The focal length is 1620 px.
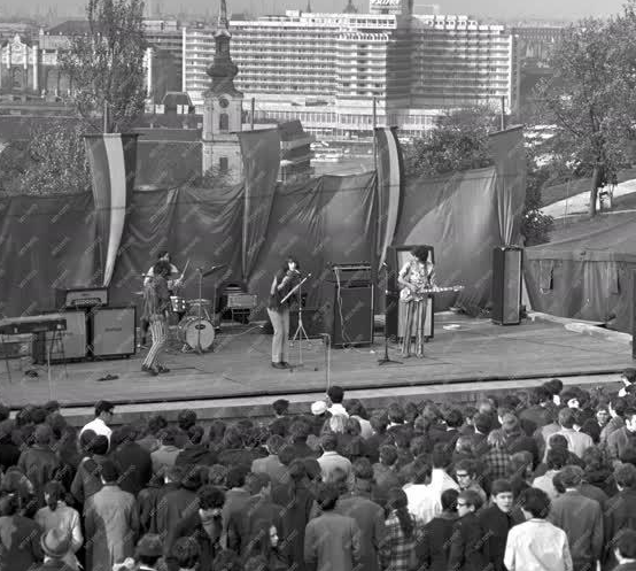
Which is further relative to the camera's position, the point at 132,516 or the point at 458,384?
the point at 458,384

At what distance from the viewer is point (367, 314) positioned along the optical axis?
2069 cm

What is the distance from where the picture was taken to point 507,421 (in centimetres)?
1222

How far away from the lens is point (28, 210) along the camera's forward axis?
820 inches

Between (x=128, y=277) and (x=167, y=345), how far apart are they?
1.44 metres

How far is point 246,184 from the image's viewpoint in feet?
72.3

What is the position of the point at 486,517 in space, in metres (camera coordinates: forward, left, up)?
(9.52, -0.99, -1.37)

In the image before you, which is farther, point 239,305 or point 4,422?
point 239,305

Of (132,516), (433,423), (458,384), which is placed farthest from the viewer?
(458,384)

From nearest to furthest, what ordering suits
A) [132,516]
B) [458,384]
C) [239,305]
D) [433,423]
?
[132,516] → [433,423] → [458,384] → [239,305]

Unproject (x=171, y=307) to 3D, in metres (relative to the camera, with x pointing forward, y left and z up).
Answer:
(19.94, 1.80, -0.27)

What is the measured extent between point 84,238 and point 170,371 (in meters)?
3.09

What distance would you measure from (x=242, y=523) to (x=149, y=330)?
1097 centimetres

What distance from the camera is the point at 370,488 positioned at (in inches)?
400

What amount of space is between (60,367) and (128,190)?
3.13 meters

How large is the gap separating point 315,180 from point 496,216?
290 cm

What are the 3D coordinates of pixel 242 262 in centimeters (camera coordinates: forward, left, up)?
(2210, 103, 31)

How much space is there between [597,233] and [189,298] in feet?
22.1

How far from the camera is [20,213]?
20742mm

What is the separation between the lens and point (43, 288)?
20976mm

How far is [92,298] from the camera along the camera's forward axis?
19.9m

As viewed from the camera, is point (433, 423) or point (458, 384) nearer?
point (433, 423)

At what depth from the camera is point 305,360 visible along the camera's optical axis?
1995 centimetres
